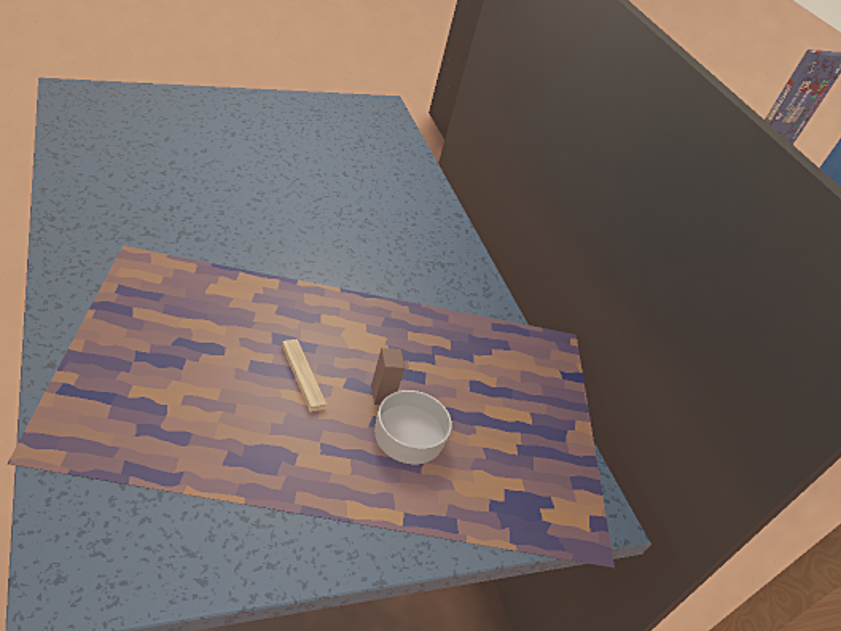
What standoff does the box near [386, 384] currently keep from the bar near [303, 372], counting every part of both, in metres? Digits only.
0.066

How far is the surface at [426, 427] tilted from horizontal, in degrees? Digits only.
0

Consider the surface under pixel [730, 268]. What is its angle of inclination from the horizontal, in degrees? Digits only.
90

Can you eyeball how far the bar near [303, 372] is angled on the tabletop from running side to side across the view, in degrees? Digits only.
65

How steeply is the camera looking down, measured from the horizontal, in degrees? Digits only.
40

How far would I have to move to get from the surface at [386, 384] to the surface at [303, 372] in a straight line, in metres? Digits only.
0.114

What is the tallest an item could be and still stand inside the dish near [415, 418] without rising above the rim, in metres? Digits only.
0.027

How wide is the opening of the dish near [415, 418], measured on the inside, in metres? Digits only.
0.089

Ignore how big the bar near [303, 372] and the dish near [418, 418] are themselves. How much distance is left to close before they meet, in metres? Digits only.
0.067

